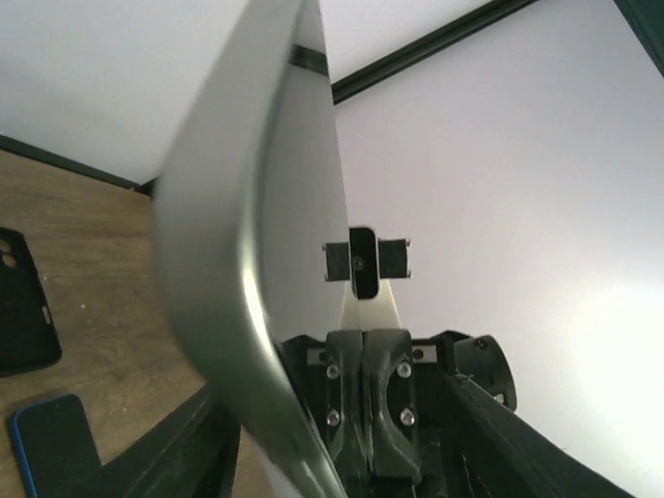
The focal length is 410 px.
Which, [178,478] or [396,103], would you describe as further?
[396,103]

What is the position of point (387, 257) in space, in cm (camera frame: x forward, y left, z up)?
(22.9, -2.9, -0.3)

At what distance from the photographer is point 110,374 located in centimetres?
47.8

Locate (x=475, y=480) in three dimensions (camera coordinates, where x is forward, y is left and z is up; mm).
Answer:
(79, -27, -45)

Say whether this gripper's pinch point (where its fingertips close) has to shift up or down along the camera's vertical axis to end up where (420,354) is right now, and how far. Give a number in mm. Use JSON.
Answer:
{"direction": "down", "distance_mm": 21}

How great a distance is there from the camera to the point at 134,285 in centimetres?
59.9

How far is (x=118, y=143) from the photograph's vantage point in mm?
642

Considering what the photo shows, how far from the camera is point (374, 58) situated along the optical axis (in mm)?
760

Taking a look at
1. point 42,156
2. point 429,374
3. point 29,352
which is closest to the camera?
point 429,374

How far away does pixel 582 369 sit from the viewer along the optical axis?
0.70 meters

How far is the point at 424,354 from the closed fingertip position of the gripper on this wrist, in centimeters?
13.9

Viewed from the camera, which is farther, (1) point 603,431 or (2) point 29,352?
(1) point 603,431

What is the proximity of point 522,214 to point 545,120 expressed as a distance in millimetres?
178

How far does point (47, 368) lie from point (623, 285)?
844 mm

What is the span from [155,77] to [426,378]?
526 mm

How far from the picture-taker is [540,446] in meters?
0.06

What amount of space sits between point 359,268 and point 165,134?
1.903ft

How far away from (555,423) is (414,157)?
537 mm

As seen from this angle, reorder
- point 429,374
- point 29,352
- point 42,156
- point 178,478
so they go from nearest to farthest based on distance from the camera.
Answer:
point 178,478 → point 429,374 → point 29,352 → point 42,156

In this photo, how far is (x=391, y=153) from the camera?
30.46 inches

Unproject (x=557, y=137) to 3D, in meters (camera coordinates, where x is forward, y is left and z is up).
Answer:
(0.732, -0.402, 0.209)

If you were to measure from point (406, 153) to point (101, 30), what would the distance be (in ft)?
1.69

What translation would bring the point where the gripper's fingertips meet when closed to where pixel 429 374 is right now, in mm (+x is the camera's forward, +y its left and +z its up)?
(124, -49, -31)

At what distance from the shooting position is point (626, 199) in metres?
0.71

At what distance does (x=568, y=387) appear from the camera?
2.304 ft

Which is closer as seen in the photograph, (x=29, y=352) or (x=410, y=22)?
(x=29, y=352)

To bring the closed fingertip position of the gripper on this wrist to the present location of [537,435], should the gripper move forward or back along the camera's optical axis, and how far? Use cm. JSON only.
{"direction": "back", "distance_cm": 3.0}
